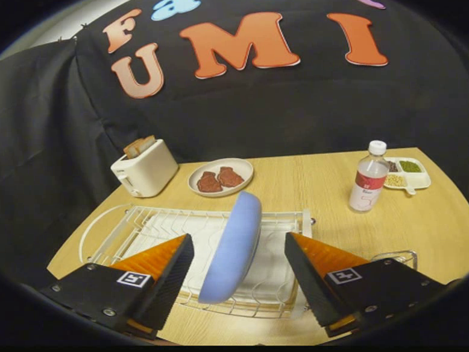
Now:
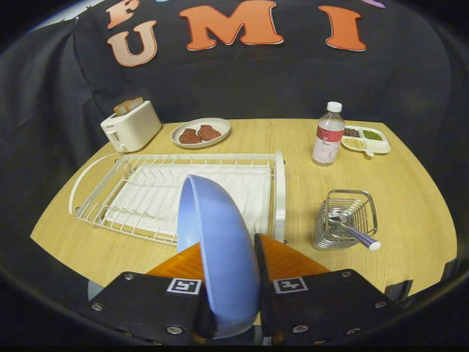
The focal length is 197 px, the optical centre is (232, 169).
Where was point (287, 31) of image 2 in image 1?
[302, 48]
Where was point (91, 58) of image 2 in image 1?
[100, 91]
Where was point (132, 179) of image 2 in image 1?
[146, 229]
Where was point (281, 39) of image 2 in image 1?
[297, 59]
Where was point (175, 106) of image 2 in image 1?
[191, 143]
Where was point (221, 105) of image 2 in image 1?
[242, 141]
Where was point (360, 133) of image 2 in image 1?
[398, 166]
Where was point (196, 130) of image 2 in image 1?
[216, 173]
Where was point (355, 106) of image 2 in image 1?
[386, 131]
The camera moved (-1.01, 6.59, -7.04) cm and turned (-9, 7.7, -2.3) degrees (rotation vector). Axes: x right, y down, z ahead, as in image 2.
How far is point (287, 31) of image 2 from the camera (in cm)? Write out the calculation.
Same point in image 1: (302, 48)
Lens distortion: too large to triangulate
Depth by eye ≈ 45.6 cm
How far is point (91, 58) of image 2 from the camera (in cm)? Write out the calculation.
Same point in image 1: (100, 91)
Lens distortion: too large to triangulate
Depth by eye ≈ 60.5 cm
